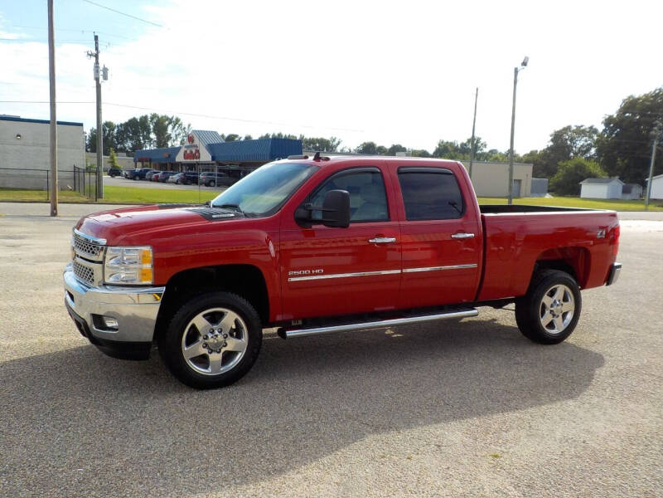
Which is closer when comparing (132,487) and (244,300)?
(132,487)

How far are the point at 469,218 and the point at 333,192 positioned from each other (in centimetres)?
176

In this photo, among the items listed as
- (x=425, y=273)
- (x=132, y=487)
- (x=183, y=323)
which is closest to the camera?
(x=132, y=487)

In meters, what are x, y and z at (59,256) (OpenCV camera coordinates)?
(-5.45, 0.14, 11.27)

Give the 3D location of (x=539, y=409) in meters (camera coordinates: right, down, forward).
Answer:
(1.66, 1.28, 4.48)

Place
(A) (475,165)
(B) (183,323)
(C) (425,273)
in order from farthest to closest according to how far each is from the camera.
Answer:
(A) (475,165) > (C) (425,273) > (B) (183,323)

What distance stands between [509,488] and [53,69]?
900 inches

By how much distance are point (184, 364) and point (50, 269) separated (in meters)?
6.42

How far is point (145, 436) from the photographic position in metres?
3.83

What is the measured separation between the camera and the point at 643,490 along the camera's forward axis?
131 inches

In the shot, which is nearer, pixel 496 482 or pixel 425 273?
pixel 496 482

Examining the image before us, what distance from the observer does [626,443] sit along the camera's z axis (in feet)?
12.9

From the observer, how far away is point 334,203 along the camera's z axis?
15.3 ft

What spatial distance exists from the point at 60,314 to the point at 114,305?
9.87 feet

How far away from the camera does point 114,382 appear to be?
4793 millimetres

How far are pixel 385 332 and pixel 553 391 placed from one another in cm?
226

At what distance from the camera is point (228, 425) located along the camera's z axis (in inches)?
159

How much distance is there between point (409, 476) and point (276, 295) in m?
1.98

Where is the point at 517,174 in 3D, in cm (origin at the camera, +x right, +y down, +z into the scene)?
(2285, -911, 6906)

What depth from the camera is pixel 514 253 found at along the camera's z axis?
593 cm

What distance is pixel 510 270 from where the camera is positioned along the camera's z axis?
595 cm

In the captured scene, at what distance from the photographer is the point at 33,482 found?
3207mm
